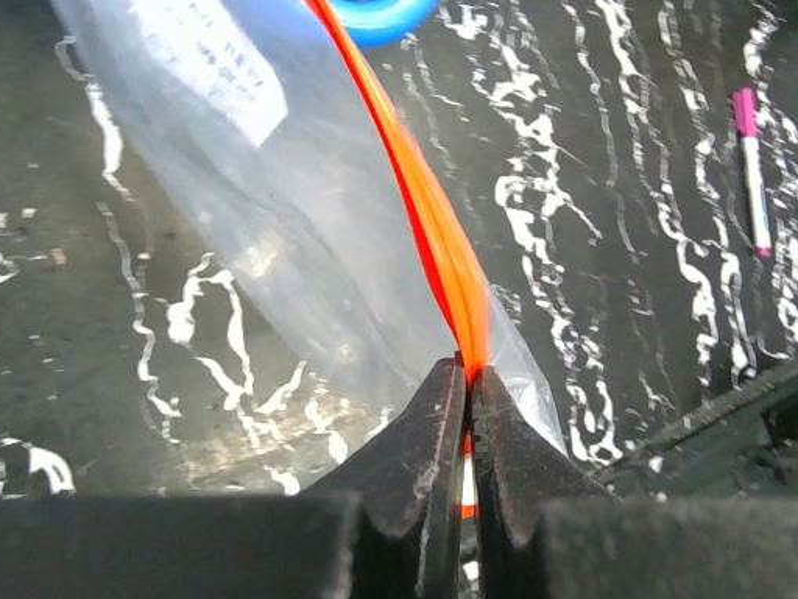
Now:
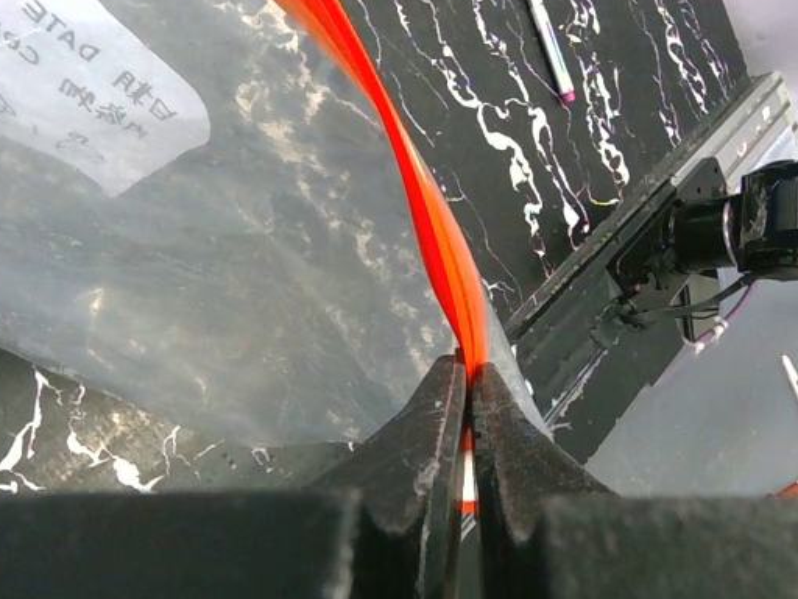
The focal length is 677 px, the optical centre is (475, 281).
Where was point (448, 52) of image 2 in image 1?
[667, 189]
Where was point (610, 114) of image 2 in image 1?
[797, 277]
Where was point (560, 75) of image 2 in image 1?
[759, 231]
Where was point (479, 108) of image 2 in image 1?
[681, 241]
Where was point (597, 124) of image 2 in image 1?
[783, 282]
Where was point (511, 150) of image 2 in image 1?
[700, 284]
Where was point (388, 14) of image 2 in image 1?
[627, 148]
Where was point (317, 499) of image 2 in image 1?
on the gripper
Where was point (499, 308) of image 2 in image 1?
[656, 418]
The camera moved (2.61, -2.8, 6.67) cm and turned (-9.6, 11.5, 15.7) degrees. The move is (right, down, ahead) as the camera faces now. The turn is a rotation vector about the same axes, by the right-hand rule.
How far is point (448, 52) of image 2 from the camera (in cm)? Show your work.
Same point in image 1: (667, 189)
Lens distortion: small
With the camera's turn undone = (667, 189) rotated by (9.6, -11.5, -15.7) degrees = (485, 44)
Parallax in x = 485 - 448 = 37 px
Pixels from centre = 485 - 475 = 10 px
Depth = (focal length * move right - pixels from centre * move ahead) / parallax = (677 * 2.61 - 10 * 6.67) / 37 = (1766.97 - 66.7) / 37 = 1700.27 / 37 = 46.0 cm
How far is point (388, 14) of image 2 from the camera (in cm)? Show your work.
Same point in image 1: (627, 148)
Lens distortion: small
With the camera's turn undone = (627, 148) rotated by (9.6, -11.5, -15.7) degrees = (436, 10)
Parallax in x = 436 - 388 = 48 px
Pixels from centre = 436 - 475 = -39 px
Depth = (focal length * move right - pixels from centre * move ahead) / parallax = (677 * 2.61 - (-39) * 6.67) / 48 = (1766.97 - (-260.13)) / 48 = 2027.1 / 48 = 42.2 cm
